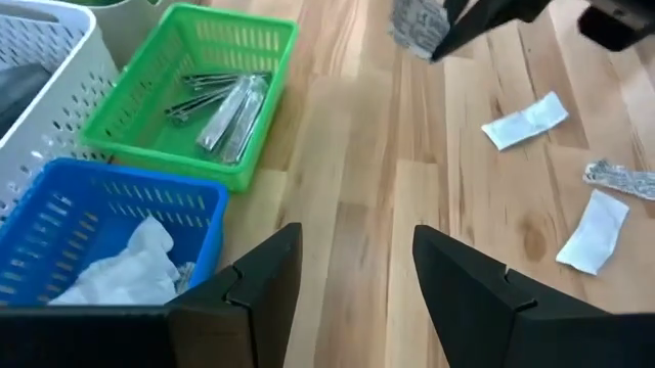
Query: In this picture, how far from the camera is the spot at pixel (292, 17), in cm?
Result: I'd estimate 37.4 cm.
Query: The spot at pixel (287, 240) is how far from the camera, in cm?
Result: It's about 9.0 cm away.
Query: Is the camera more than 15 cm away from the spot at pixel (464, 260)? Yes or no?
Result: No.
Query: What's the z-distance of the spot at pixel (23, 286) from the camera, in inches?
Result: 7.4 in or so.
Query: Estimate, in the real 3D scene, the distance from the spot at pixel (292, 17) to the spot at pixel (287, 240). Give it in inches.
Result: About 13.9 in apart.
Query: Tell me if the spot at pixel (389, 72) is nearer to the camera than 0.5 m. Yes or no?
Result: Yes.
